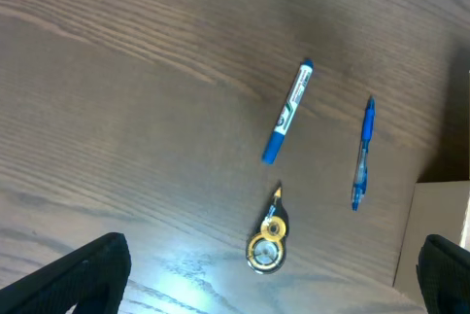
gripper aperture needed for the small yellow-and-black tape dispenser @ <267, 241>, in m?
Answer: 0.037 meters
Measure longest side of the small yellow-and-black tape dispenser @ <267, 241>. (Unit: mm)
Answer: 93 millimeters
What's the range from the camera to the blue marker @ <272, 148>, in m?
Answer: 0.381 meters
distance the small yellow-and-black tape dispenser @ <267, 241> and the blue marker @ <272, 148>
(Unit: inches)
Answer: 4.3 inches
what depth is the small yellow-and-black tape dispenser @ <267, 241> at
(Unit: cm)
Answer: 36.3 centimeters
